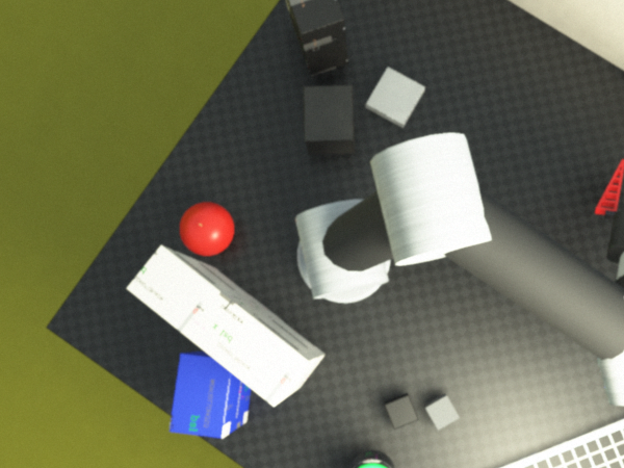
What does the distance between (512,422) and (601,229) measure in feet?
1.036

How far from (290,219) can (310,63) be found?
0.770 ft

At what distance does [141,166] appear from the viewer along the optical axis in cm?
186.5

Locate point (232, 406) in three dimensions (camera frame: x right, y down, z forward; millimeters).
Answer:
(-102, 221, 977)

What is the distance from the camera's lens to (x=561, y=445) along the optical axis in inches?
41.51

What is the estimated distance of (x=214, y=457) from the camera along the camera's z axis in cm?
175.9

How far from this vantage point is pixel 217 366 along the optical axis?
0.945 m

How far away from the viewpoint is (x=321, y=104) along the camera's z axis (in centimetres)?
107.7

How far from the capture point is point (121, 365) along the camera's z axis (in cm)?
113.4

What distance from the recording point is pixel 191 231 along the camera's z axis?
3.545 ft

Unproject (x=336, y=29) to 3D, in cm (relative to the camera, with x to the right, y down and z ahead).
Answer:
(3.4, -28.0, 102.7)

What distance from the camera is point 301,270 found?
109.8 centimetres

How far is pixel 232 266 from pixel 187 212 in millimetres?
109

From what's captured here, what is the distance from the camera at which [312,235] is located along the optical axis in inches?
38.89

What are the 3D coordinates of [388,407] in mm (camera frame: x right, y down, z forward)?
(108, 244, 1058)
